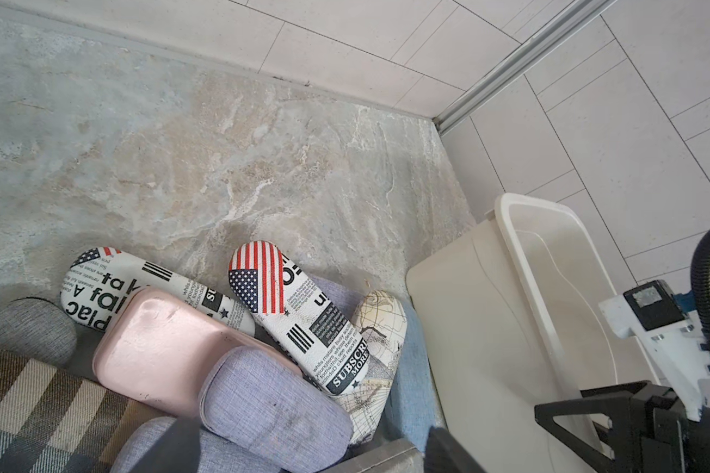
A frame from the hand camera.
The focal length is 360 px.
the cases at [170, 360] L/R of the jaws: left
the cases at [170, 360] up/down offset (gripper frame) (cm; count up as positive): -11.9
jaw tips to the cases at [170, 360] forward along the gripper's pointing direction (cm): 13.5
